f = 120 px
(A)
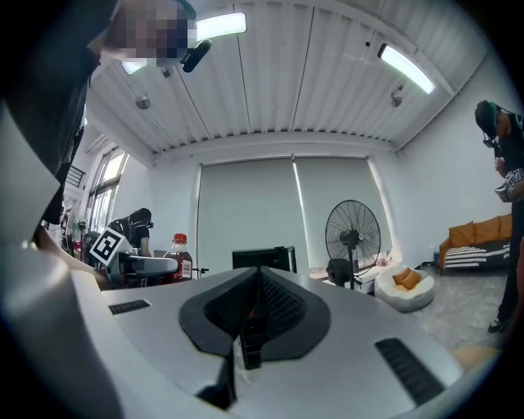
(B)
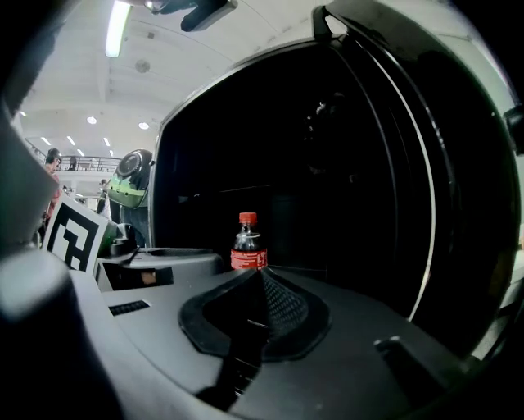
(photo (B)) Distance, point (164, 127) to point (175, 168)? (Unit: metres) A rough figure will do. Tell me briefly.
Around 0.1 m, point to point.
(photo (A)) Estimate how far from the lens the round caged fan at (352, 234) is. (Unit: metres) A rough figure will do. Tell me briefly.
Looks like 1.1 m.
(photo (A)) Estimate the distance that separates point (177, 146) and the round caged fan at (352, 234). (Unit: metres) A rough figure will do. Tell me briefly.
I get 3.3 m.
